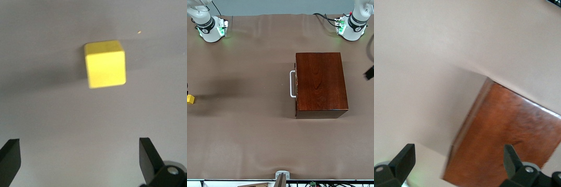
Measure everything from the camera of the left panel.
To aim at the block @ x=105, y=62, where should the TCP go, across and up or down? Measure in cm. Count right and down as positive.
[2.7, -5.5]
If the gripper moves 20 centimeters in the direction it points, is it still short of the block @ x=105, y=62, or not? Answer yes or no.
no
